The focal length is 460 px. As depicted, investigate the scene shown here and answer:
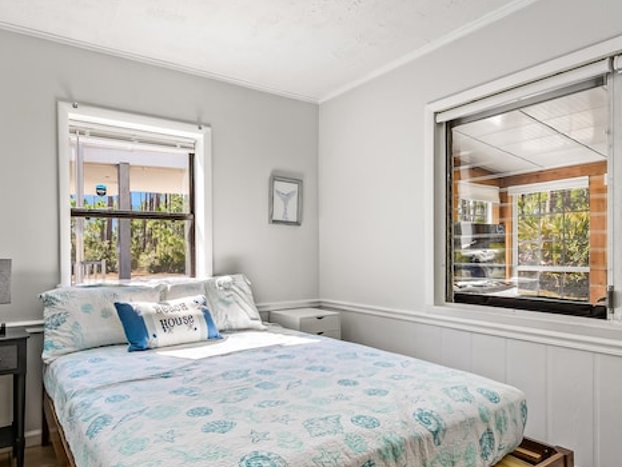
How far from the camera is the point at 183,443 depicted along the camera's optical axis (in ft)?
4.47

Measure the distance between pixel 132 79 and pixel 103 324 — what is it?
5.73 ft

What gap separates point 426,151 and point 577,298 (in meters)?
1.30

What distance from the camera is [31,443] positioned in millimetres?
2800

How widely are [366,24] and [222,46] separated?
98 cm

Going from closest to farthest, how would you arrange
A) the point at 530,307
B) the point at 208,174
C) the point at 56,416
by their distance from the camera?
the point at 56,416
the point at 530,307
the point at 208,174

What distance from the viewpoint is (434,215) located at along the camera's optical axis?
319cm

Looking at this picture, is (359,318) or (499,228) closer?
(499,228)

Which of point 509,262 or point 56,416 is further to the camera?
point 509,262

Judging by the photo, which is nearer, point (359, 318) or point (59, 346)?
point (59, 346)

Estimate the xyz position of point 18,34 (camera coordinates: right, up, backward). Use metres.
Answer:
(-1.85, 1.26, -2.81)

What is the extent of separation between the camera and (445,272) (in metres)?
3.19

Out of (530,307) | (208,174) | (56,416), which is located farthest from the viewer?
(208,174)

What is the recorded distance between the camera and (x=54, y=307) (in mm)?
2625

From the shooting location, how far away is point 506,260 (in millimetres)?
2906

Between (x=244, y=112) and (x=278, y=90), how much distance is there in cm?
38

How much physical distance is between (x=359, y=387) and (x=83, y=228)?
2320 mm

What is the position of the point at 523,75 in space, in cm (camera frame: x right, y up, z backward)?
(120, 90, -265)

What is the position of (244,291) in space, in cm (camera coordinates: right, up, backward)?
(-50, -44, -344)

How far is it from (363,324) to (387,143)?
4.75 ft

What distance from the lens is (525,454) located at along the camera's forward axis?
190cm

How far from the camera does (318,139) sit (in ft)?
14.0

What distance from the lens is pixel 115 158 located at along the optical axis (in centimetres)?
334
